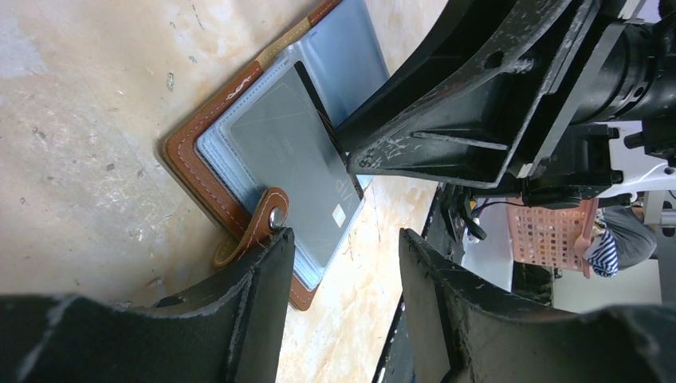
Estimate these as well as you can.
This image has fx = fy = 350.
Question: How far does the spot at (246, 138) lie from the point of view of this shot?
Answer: Looking through the camera, the spot at (246, 138) is about 132 millimeters away.

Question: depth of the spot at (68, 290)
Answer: The spot at (68, 290) appears at a camera distance of 89 millimeters.

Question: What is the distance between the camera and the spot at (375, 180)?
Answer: By my estimate, the spot at (375, 180) is 244 millimeters from the camera.

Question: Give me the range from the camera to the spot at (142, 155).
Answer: The spot at (142, 155) is at a depth of 106 millimeters.

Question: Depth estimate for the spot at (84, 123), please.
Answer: The range from the camera to the spot at (84, 123) is 93 millimeters.

